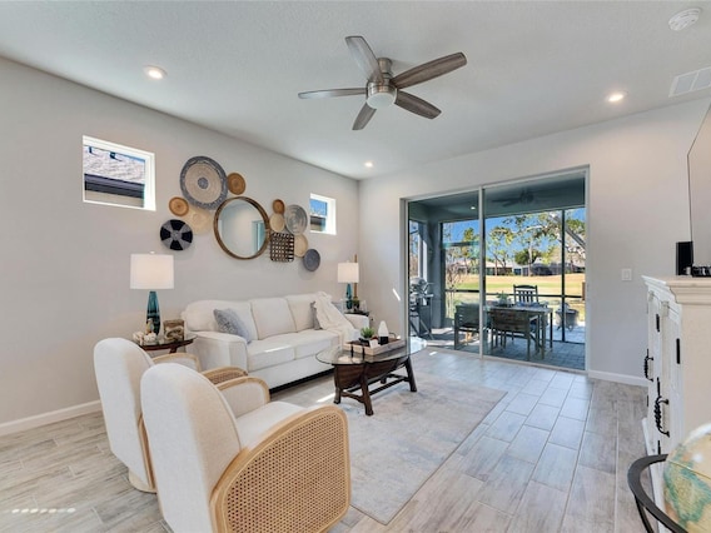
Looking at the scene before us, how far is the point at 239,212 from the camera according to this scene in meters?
4.03

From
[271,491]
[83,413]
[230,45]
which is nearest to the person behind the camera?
[271,491]

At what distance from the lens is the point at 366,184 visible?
230 inches

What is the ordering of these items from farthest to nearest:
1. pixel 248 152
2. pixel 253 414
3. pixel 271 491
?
pixel 248 152, pixel 253 414, pixel 271 491

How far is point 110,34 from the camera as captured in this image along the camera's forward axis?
2146 mm

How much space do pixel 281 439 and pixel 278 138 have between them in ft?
11.8

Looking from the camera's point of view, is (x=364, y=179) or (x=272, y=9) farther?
(x=364, y=179)

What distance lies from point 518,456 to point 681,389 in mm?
1242

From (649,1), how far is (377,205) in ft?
12.9

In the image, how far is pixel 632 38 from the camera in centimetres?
240

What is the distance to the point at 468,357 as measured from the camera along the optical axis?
15.6 ft

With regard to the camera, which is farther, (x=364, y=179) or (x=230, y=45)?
(x=364, y=179)

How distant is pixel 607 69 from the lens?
2.77m

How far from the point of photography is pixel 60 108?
266 centimetres

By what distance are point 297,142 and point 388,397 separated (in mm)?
3172

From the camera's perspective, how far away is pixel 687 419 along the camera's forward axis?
1227mm

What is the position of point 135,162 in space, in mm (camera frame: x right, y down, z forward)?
(-2239, -1064, 3194)

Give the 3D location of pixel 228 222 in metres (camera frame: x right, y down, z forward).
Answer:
(-1.56, -0.55, 3.91)

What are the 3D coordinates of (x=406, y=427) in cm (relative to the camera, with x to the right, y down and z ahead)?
(39, 126, 259)

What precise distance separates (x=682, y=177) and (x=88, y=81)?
18.6 feet

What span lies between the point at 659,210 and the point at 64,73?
18.7ft

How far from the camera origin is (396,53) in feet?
8.02

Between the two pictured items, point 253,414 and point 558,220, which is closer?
point 253,414
